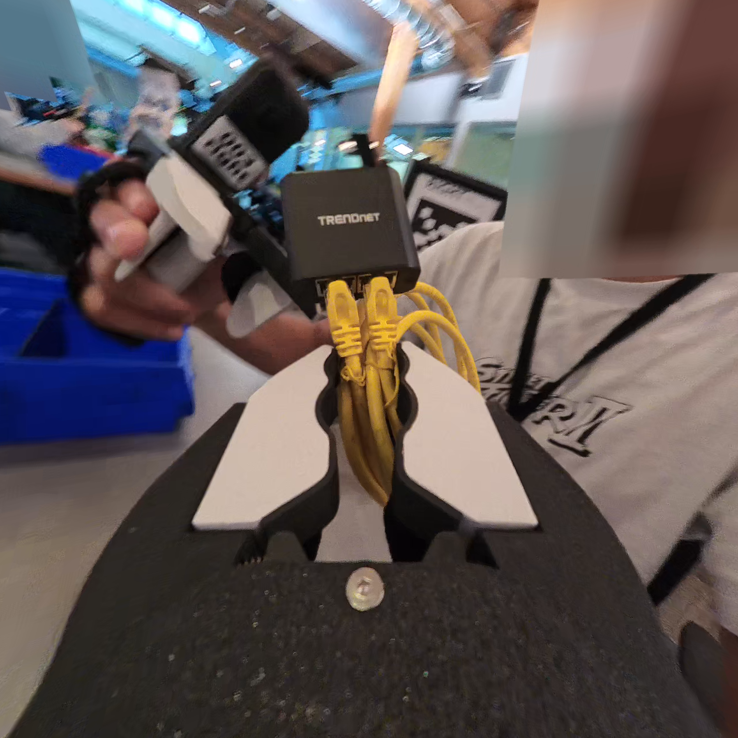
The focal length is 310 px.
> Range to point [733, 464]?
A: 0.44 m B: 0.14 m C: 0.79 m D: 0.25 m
D: 0.25 m
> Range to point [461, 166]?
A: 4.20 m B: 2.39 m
A: 4.20 m
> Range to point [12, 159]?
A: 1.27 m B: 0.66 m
A: 1.27 m
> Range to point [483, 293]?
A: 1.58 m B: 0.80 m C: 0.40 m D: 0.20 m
C: 0.40 m
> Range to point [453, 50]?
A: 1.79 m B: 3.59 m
B: 3.59 m
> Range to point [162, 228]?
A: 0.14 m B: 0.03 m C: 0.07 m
A: 0.14 m
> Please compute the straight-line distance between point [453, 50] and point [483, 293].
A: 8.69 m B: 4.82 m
B: 4.82 m
